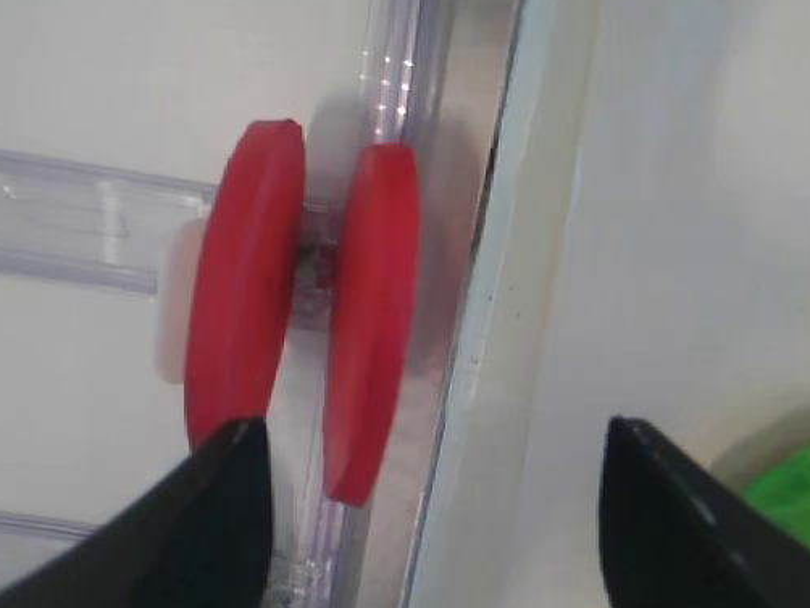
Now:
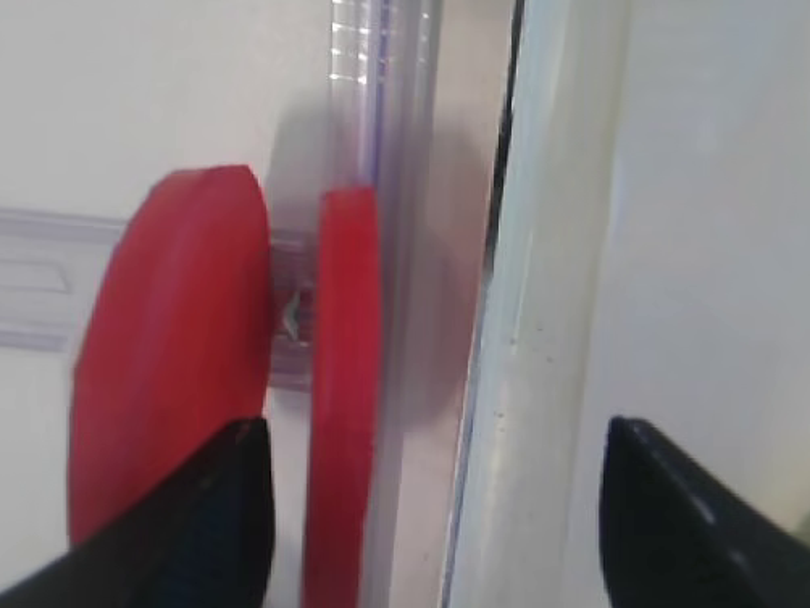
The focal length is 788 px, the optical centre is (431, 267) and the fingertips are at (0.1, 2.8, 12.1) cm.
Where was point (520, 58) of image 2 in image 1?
[513, 76]
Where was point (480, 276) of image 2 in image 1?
[469, 248]
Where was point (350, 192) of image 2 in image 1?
[394, 149]
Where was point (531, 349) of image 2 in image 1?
[504, 305]
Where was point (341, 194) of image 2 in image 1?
[385, 149]
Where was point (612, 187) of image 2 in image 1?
[576, 181]
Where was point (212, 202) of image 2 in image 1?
[283, 152]
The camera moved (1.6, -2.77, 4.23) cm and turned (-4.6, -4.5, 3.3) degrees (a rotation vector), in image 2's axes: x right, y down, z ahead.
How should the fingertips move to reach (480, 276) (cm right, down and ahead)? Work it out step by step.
Match in image 1: (469, 248)
Lens distortion: small
Without the rotation = (469, 248) rotated by (4.6, 4.5, -3.3) degrees = (529, 180)
Disparity in y = 180 - 276 = -96 px
Pixels from centre = 180 - 267 = -87 px
Depth = (focal length * move down - pixels from centre * move ahead) / disparity = (788 * (-2.77) - (-87) * 4.23) / (-96) = (-2182.76 - (-368.01)) / (-96) = -1814.75 / (-96) = 18.9 cm
Right of the camera = (x - centre x) * depth / focal length = (480 - 431) * 18.9 / 788 = 1.2 cm
Down from the camera = (y - centre y) * depth / focal length = (276 - 267) * 18.9 / 788 = 0.2 cm
Offset = (right, down, depth) - fingertips = (1.2, 0.2, 18.9) - (0.1, 2.8, 12.1) = (1.1, -2.6, 6.8) cm
If I closed now, would that point be between the fingertips? no
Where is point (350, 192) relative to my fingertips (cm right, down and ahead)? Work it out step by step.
Match in image 1: (394, 149)
Lens distortion: small
Without the rotation = (394, 149) rotated by (4.6, 4.5, -3.3) degrees = (447, 84)
Disparity in y = 84 - 192 = -108 px
Pixels from centre = 84 - 267 = -183 px
Depth = (focal length * move down - pixels from centre * move ahead) / disparity = (788 * (-2.77) - (-183) * 4.23) / (-108) = (-2182.76 - (-774.09)) / (-108) = -1408.67 / (-108) = 13.0 cm
Right of the camera = (x - centre x) * depth / focal length = (350 - 431) * 13.0 / 788 = -1.3 cm
Down from the camera = (y - centre y) * depth / focal length = (192 - 267) * 13.0 / 788 = -1.2 cm
Offset = (right, down, depth) - fingertips = (-1.3, -1.2, 13.0) - (0.1, 2.8, 12.1) = (-1.4, -4.0, 0.9) cm
If I closed now, would that point be between the fingertips? no
